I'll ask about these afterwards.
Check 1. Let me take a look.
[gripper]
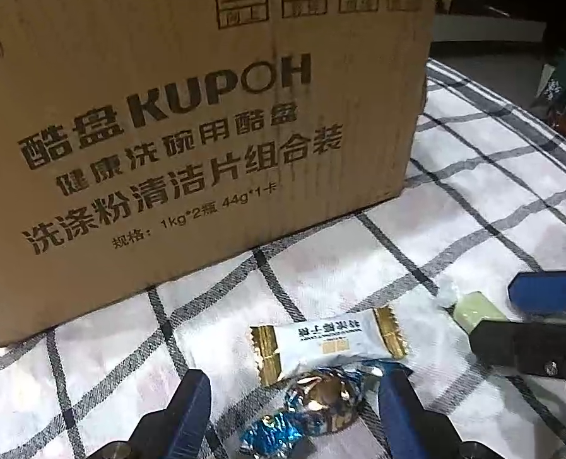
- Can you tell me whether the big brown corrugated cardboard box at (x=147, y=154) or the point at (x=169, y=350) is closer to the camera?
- The big brown corrugated cardboard box at (x=147, y=154)
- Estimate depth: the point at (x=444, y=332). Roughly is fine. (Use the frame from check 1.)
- 0.15 m
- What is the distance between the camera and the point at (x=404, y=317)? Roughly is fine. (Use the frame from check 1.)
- 0.16 m
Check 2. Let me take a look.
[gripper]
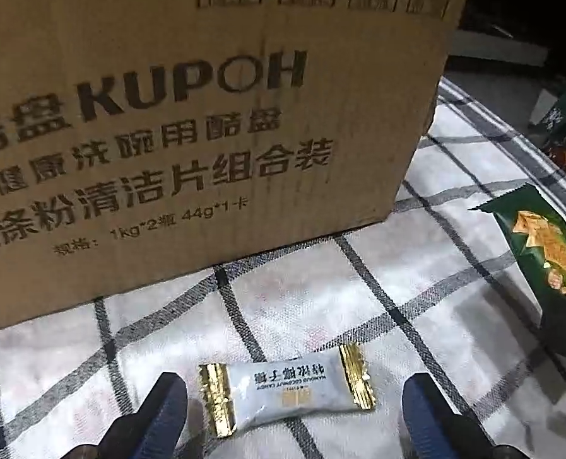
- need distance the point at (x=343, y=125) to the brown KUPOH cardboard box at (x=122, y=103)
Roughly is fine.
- 0.07 m
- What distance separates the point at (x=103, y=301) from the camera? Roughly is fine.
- 0.15 m
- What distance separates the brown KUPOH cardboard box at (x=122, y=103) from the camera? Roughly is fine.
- 0.09 m
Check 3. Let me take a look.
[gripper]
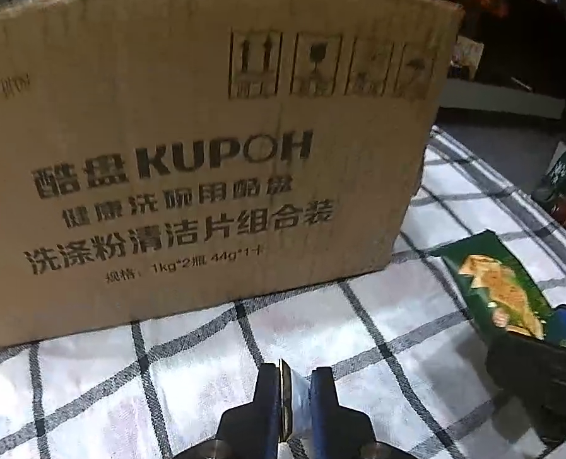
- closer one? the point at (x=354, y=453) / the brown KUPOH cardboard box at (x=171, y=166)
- The point at (x=354, y=453)
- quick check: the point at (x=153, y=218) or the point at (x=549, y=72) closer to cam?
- The point at (x=153, y=218)
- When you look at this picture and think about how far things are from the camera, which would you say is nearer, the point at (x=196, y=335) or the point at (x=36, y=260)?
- The point at (x=36, y=260)
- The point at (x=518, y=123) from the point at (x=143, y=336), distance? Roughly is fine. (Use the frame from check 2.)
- 2.51 m
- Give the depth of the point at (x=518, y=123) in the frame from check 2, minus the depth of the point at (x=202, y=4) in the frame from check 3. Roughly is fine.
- 1.92 m
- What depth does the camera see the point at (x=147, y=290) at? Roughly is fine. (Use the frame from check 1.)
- 0.17 m
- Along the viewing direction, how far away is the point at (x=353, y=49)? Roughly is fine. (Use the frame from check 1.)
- 0.13 m
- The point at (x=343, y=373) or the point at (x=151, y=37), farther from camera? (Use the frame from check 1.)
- The point at (x=343, y=373)
